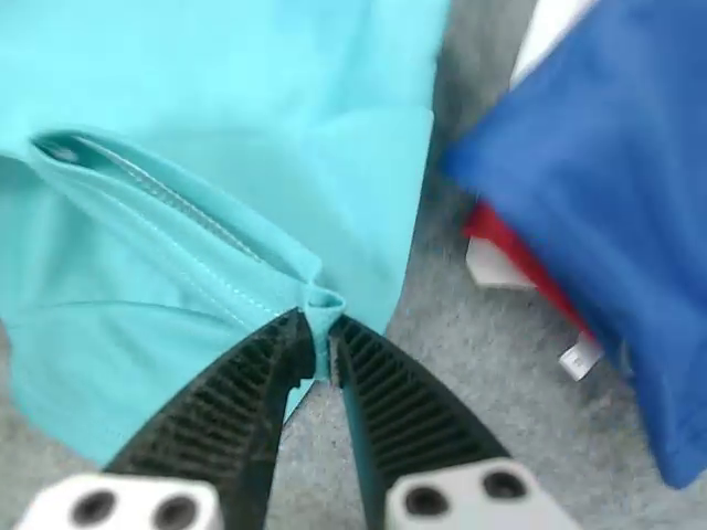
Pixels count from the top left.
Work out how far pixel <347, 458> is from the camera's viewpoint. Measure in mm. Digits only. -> 237
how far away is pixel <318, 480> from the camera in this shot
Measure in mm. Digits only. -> 238
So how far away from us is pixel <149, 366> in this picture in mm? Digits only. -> 208
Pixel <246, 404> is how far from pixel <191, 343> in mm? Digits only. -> 118
